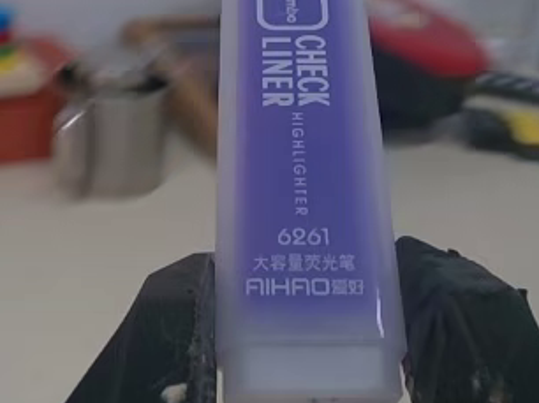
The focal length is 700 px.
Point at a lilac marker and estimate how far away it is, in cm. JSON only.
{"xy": [310, 312], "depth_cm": 9.4}
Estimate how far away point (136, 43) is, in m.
0.56
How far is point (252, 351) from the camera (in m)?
0.09
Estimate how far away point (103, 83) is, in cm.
41.7
